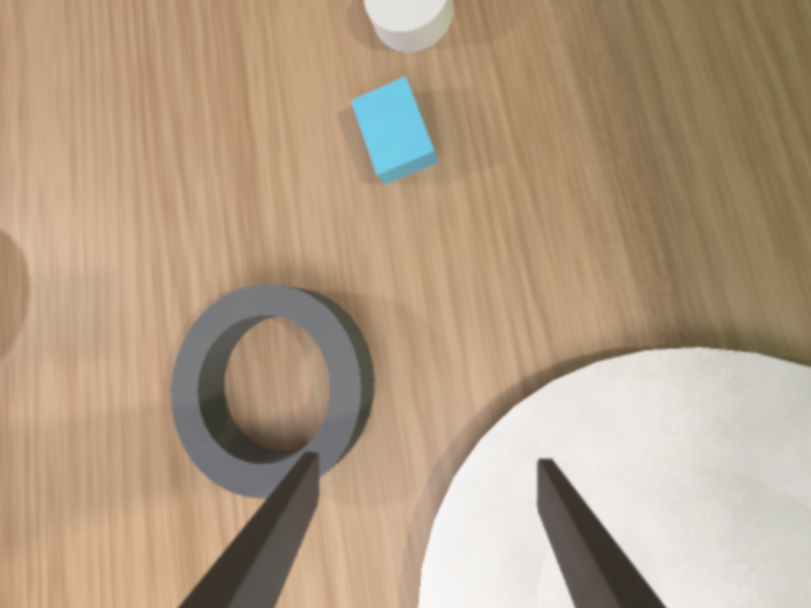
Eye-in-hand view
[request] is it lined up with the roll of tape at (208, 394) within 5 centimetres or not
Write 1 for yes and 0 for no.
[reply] 0
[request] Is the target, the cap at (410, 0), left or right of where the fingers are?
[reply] left
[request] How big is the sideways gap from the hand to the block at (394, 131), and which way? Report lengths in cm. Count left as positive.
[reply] 1.9
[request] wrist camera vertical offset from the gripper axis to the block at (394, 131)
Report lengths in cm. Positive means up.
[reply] 13.3
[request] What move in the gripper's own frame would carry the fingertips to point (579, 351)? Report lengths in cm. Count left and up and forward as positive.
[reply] [-7.7, 1.6, 9.8]
